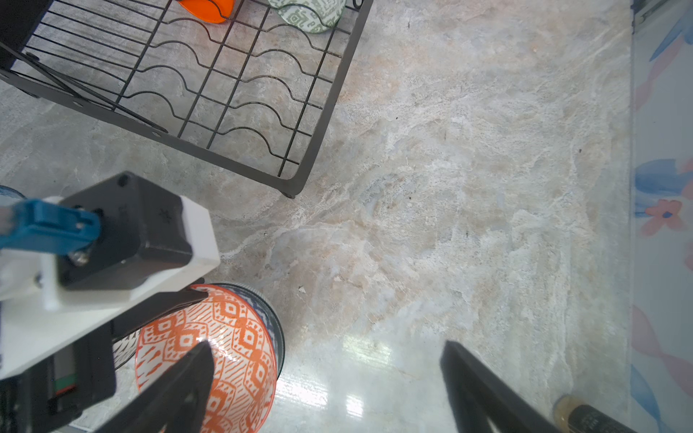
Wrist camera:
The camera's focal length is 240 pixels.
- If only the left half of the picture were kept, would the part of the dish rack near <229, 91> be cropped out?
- no
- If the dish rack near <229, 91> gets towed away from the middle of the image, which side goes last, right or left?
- right
